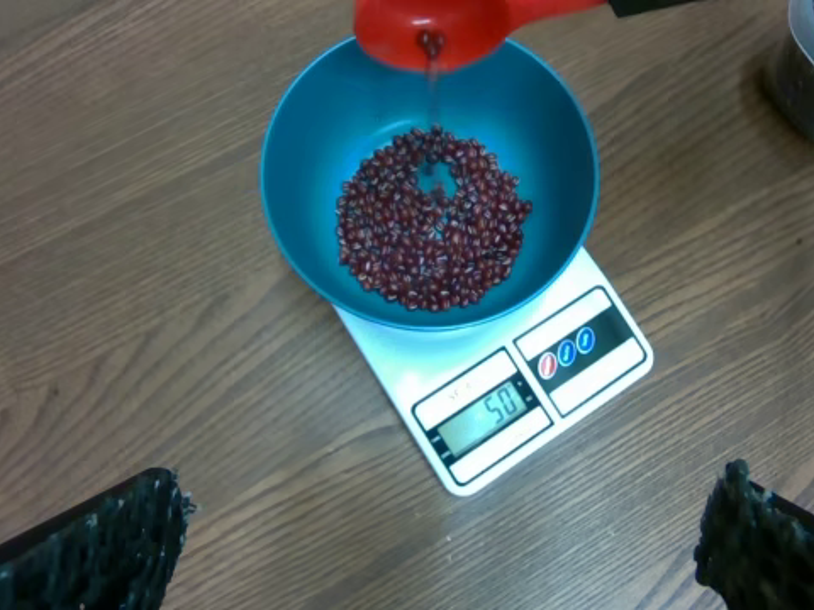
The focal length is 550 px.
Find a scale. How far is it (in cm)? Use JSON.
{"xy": [494, 383], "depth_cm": 32.9}
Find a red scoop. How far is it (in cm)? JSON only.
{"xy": [472, 34], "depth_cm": 23.2}
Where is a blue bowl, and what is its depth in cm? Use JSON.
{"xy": [355, 102], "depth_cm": 31.6}
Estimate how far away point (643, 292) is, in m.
0.370
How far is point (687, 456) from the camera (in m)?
0.344
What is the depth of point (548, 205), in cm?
31.8
